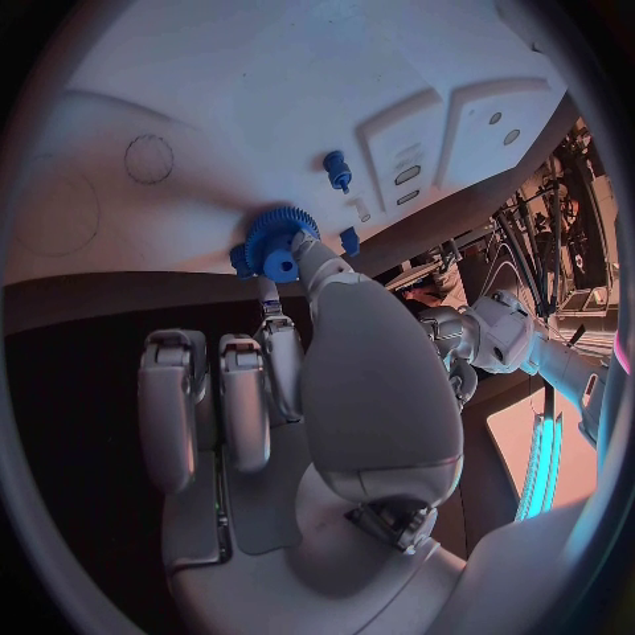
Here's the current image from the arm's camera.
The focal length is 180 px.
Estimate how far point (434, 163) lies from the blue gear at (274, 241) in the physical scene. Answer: 0.144 m
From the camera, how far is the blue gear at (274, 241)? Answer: 0.123 m
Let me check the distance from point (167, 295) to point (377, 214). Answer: 0.251 m
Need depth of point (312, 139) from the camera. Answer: 0.076 m
